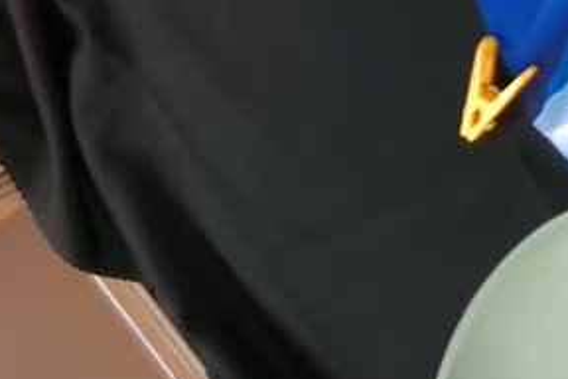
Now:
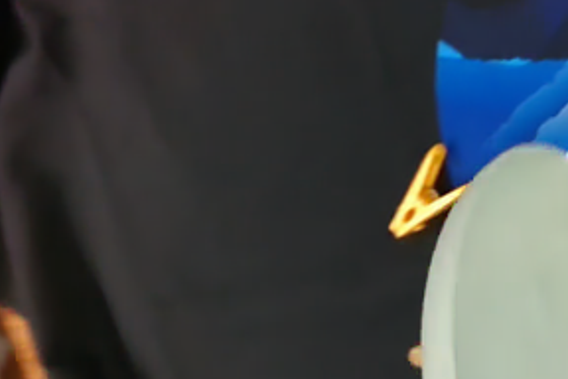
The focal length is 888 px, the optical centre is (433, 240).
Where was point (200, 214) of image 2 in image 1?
[281, 161]
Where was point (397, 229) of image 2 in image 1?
[468, 134]
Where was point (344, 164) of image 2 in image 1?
[400, 80]
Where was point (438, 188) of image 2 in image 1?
[498, 83]
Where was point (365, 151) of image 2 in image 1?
[417, 61]
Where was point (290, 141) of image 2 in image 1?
[343, 69]
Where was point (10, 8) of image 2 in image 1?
[55, 6]
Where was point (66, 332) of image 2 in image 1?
[196, 298]
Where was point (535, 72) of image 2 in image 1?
out of view
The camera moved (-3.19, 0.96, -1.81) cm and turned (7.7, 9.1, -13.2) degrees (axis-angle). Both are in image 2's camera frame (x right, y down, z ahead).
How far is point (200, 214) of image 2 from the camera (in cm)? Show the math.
In image 1: (281, 161)
Lens distortion: small
Corrected for the turn = (281, 161) rotated by (-7.7, -9.1, 13.2) degrees = (142, 229)
Shift in x = 142 - 200 = -58 px
Pixels from centre = 142 - 433 = -291 px
Depth = (focal length · move right - pixels from centre · move ahead) / shift = (888 · (-3.19) - (-291) · (-1.81)) / (-58) = (-2832.72 - 526.71) / (-58) = -3359.43 / (-58) = 57.9 cm
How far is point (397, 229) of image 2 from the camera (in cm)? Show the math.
In image 1: (468, 134)
Lens distortion: small
Corrected for the turn = (468, 134) rotated by (-7.7, -9.1, 13.2) degrees = (337, 247)
Shift in x = 337 - 397 = -60 px
Pixels from centre = 337 - 433 = -96 px
Depth = (focal length · move right - pixels from centre · move ahead) / shift = (888 · (-3.19) - (-96) · (-1.81)) / (-60) = (-2832.72 - 173.76) / (-60) = -3006.48 / (-60) = 50.1 cm
